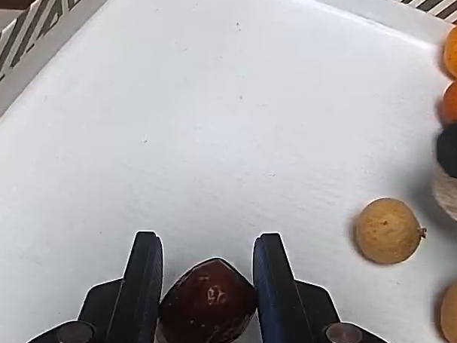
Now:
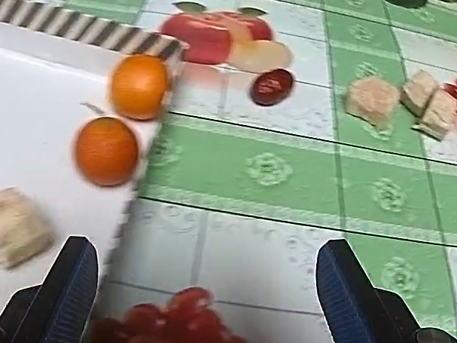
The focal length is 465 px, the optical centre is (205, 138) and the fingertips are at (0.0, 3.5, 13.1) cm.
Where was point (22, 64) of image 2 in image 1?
[343, 20]
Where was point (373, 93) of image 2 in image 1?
out of view
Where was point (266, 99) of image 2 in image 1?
out of view
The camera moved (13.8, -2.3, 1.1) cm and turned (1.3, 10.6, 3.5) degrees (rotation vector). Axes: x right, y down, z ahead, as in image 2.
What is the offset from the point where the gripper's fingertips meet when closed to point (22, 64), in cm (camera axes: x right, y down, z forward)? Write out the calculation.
Same point in image 1: (343, 20)
Lens distortion: too large to triangulate
Estimated depth ≈ 26.0 cm
Right of the camera ≈ -10.9 cm
Down from the camera ≈ -4.4 cm
From the fingertips = (right, down, depth) − fingertips = (-10.9, -4.4, 26.0) − (0.0, 3.5, 13.1) = (-10.9, -7.9, 12.9) cm
If I closed now, would that point be between the fingertips? no
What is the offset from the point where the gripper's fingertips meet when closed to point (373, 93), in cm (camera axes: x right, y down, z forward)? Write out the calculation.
Same point in image 1: out of view, so can't triangulate
Estimated depth ≈ 26.7 cm
Right of the camera ≈ 10.1 cm
Down from the camera ≈ -2.7 cm
From the fingertips = (right, down, depth) − fingertips = (10.1, -2.7, 26.7) − (0.0, 3.5, 13.1) = (10.1, -6.2, 13.6) cm
If I closed now, would that point be between the fingertips? no
